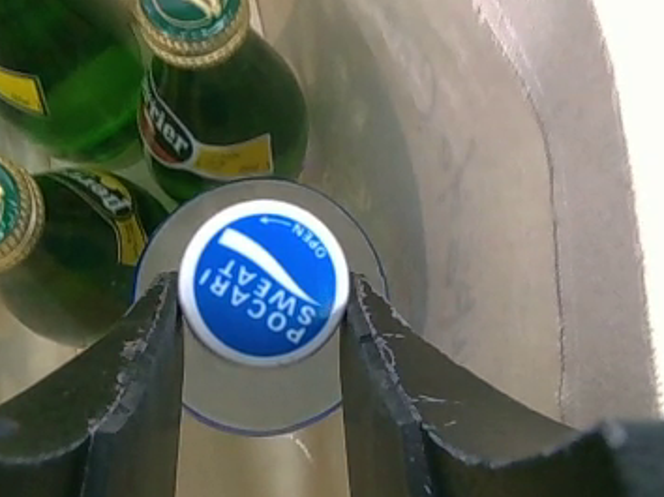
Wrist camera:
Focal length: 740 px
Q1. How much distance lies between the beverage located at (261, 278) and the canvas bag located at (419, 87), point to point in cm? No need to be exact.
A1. 7

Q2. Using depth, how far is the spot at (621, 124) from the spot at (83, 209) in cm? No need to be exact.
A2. 15

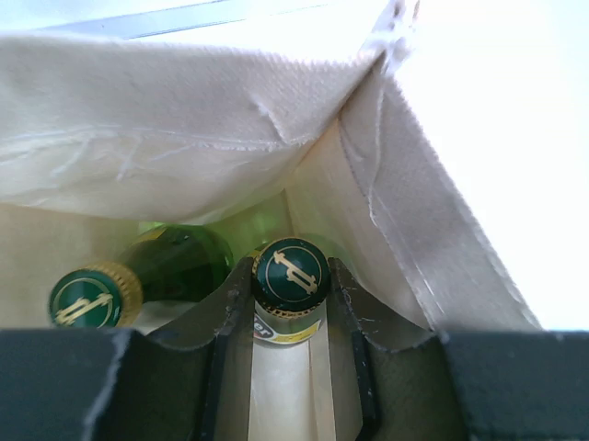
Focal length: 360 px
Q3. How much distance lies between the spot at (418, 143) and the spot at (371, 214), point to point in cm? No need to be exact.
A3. 3

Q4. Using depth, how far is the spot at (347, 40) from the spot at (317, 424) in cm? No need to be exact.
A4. 32

